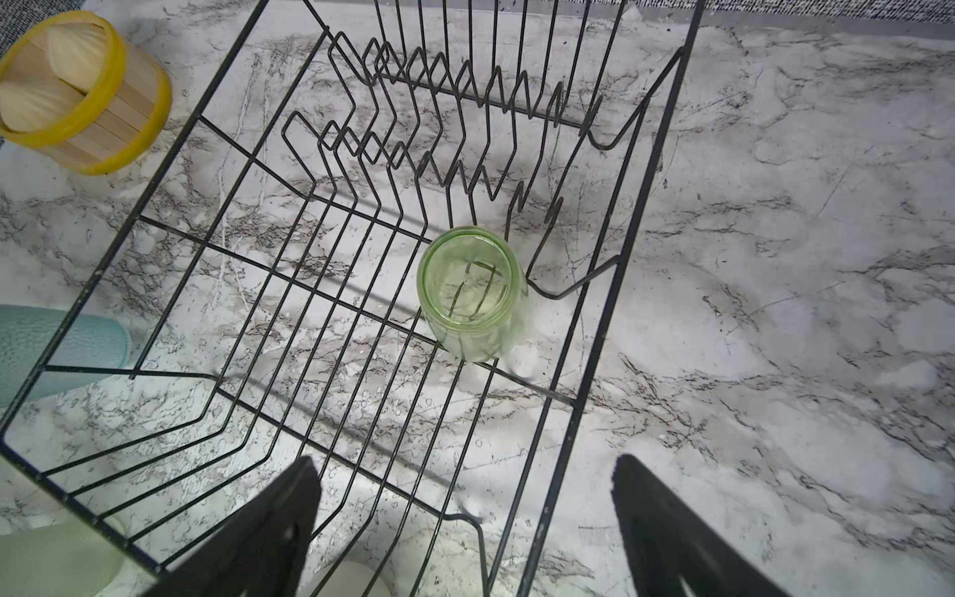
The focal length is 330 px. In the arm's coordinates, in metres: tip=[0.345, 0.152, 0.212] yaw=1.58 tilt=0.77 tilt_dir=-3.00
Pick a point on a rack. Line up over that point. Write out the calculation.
Rack: at (356, 227)
Spot straight below the gripper: (490, 422)
Error right in the image: about -0.132 m
Error up in the image: about 0.176 m
Image right, in the arm's axes = (cos(yaw), sin(yaw)) = (cos(1.58), sin(1.58)) = (-0.009, 1.000)
Image up, in the arm's axes = (-sin(yaw), cos(yaw)) = (-1.000, -0.009)
Move = error right * image right + error up * image up = -0.132 * (-0.009, 1.000) + 0.176 * (-1.000, -0.009) = (-0.175, -0.134) m
Target = tip + move = (0.345, 0.152) + (-0.175, -0.134) = (0.170, 0.018) m
Distance to move = sqrt((-0.175)^2 + (-0.134)^2) = 0.220 m
Already lined up (within 0.02 m)? 0.220 >= 0.02, so no
